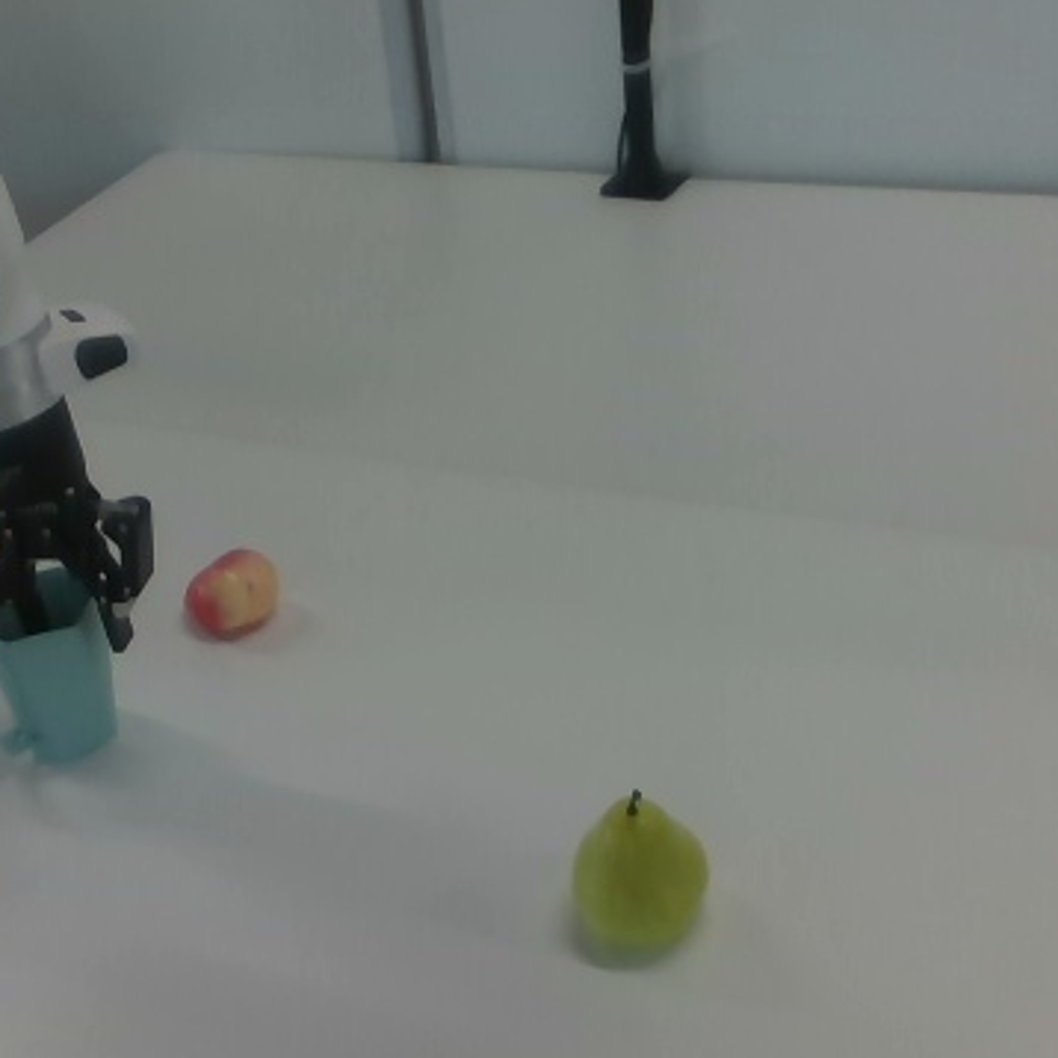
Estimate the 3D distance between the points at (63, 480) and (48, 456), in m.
0.02
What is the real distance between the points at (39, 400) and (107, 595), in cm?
14.1
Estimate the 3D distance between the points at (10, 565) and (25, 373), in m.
0.14
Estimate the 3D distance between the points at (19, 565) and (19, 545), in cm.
1.6
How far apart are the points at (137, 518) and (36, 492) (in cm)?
6.3
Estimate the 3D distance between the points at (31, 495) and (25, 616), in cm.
11.4
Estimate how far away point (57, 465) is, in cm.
104.6
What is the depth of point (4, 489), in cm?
103.8
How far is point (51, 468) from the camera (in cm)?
104.3
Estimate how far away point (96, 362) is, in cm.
103.5
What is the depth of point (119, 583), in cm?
109.1
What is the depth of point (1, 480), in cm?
103.5
